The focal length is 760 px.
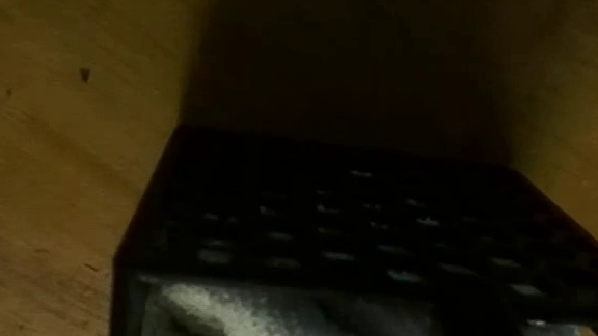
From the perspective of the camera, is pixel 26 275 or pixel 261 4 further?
pixel 26 275

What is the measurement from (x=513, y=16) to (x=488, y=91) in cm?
2.9

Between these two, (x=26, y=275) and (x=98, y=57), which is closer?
(x=98, y=57)

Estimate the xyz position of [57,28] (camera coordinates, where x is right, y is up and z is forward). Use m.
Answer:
(-0.086, 0.049, 0.281)

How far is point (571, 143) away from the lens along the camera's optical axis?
0.302 m

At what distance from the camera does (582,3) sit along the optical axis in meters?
0.287

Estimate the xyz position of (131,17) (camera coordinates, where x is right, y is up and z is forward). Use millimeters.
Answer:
(-60, 54, 281)

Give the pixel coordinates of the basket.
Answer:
(379, 234)

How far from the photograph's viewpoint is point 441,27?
28.7 cm

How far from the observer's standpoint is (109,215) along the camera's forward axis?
30.1 cm

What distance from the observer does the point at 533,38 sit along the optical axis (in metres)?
0.290

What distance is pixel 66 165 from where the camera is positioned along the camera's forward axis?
0.968ft

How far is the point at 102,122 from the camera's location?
29.1 cm

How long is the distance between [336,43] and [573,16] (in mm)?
90

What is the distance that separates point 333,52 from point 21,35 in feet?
0.367

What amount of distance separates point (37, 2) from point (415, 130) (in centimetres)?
14.5

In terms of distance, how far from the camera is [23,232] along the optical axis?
30.2 centimetres
